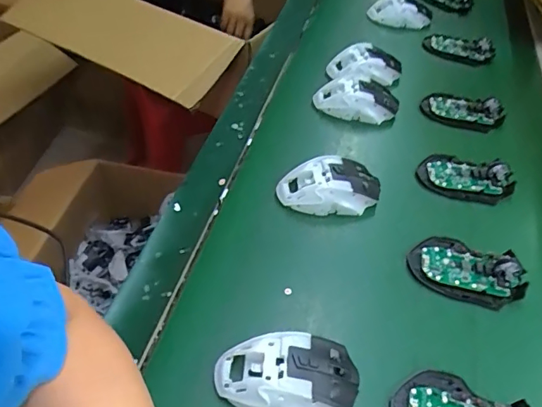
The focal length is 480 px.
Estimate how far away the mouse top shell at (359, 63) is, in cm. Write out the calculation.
Edges: (327, 64), (401, 75)
Physical size ≈ 11.4 cm
Size in the image = √((401 - 327)² + (75 - 64)²) = 75 px
Depth = focal length · physical size / size in the image = 480 · 11.4 / 75 = 73.0 cm
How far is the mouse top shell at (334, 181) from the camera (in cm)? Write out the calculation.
Edges: (275, 188), (380, 188)
Physical size ≈ 12.0 cm
Size in the image = 380 - 275 = 105 px
Depth = focal length · physical size / size in the image = 480 · 12.0 / 105 = 54.9 cm
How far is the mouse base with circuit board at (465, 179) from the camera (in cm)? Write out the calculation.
Edges: (415, 174), (516, 183)
Physical size ≈ 12.6 cm
Size in the image = √((516 - 415)² + (183 - 174)²) = 101 px
Depth = focal length · physical size / size in the image = 480 · 12.6 / 101 = 59.9 cm
